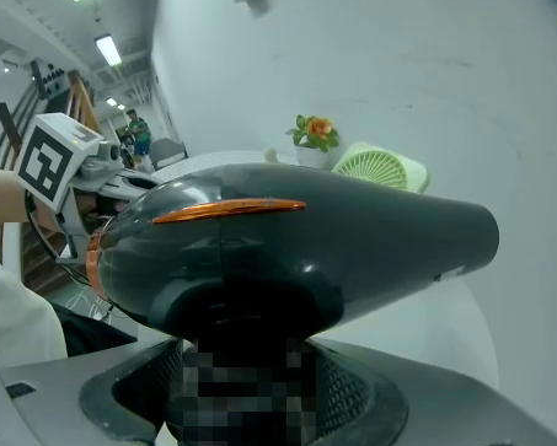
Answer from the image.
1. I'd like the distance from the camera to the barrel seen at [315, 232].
approx. 6.2cm
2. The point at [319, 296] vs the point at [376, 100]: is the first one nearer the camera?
yes
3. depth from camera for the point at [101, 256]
approx. 5.7cm
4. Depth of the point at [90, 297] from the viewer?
approx. 98.0cm
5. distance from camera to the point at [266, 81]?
approx. 55.7cm
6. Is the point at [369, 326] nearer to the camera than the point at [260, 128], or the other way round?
the point at [369, 326]
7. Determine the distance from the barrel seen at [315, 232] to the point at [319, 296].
approx. 2.2cm
